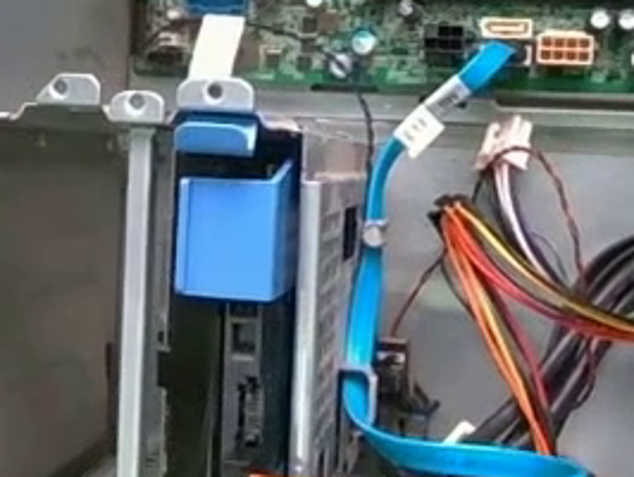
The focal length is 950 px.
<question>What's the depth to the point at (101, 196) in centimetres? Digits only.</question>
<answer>35.0</answer>
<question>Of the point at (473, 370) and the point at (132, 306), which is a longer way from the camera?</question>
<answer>point at (473, 370)</answer>
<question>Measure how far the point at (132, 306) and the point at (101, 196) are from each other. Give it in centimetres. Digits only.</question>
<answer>14.2</answer>
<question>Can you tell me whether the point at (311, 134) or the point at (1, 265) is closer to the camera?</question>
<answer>point at (311, 134)</answer>
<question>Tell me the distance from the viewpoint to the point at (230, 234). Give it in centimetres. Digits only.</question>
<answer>20.8</answer>
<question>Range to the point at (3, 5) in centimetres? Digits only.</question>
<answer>27.1</answer>
